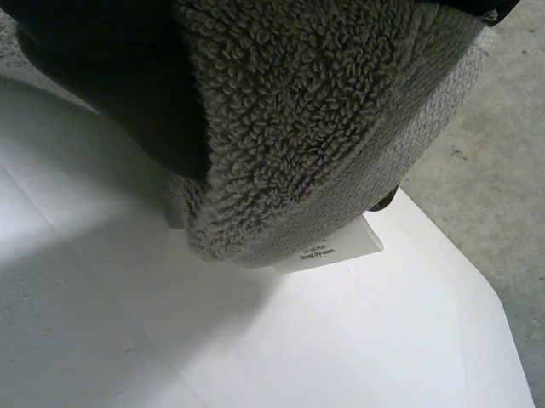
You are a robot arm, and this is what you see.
The surface at <190, 380> — depth? Tell me briefly. Around 143 mm.
Of the two, the surface at <56, 199> and the surface at <63, 311>, which is closest to the camera? Tell me briefly. That would be the surface at <63, 311>.
Report the depth value at the surface at <330, 393>. Tell me briefly. Estimated at 187 mm.
Which of the surface at <477, 292> or the surface at <123, 142> is the shorter distance from the camera? Tell me briefly. The surface at <123, 142>, I think.
How much distance separates the camera from the surface at <501, 349>? Tell me briefly. 421 mm.
